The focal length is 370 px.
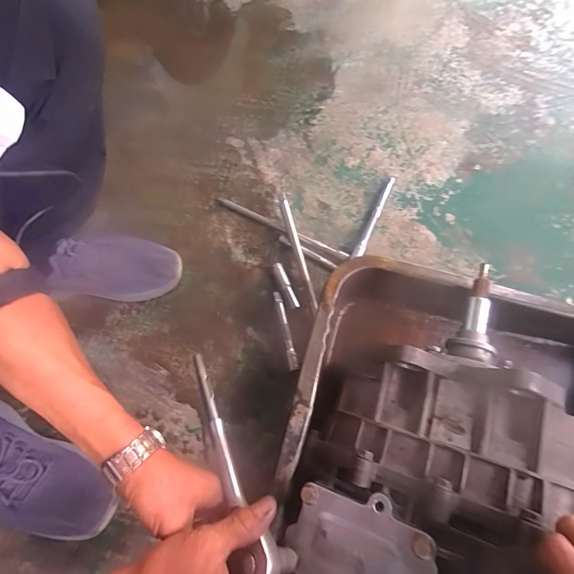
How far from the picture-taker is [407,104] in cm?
72.4

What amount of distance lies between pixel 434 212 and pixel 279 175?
0.927ft

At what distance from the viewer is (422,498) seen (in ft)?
1.074

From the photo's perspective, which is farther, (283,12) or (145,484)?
(283,12)

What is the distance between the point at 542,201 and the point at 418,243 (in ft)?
0.780

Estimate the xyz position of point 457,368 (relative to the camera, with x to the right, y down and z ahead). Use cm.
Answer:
(17.1, 8.2, 36.8)

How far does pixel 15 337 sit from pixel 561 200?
79.2 centimetres

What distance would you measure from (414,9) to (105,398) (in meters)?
0.964

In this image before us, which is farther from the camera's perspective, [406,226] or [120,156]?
[120,156]

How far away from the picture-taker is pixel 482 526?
0.998ft

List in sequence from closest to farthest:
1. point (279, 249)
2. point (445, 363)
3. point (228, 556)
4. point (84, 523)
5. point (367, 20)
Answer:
point (228, 556), point (445, 363), point (84, 523), point (279, 249), point (367, 20)

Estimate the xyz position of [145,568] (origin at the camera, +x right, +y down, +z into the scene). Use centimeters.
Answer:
(-10.4, 20.7, 26.8)

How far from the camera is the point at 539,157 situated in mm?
670

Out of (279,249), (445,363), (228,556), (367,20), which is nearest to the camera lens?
(228,556)

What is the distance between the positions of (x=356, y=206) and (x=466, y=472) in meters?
0.441

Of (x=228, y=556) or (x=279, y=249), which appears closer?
(x=228, y=556)

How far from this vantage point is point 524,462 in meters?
0.314

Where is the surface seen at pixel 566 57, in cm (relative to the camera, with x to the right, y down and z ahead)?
(57.3, -47.2, 75.1)

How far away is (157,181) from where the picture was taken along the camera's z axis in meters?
0.680

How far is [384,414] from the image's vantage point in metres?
0.377

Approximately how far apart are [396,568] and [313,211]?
501mm

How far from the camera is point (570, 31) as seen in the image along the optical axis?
2.516 ft

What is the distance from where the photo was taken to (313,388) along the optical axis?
431 mm
